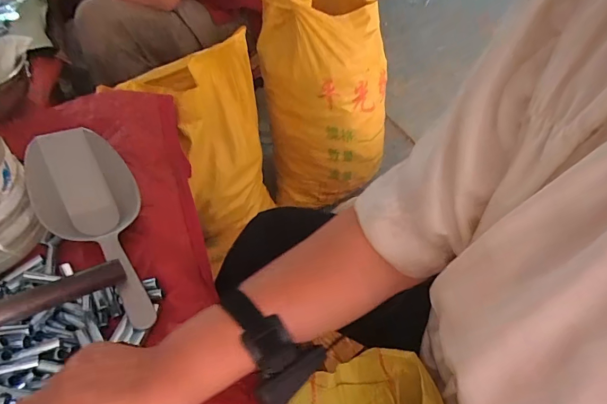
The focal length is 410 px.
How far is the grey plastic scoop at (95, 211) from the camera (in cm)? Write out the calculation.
Edges: (23, 162), (156, 314)
Real span ≈ 23.6 cm
Apparent span = √((156 − 23)² + (314 − 162)²) = 202 px
Distance = focal length × real span / apparent span = 410 × 23.6 / 202 = 47.9 cm
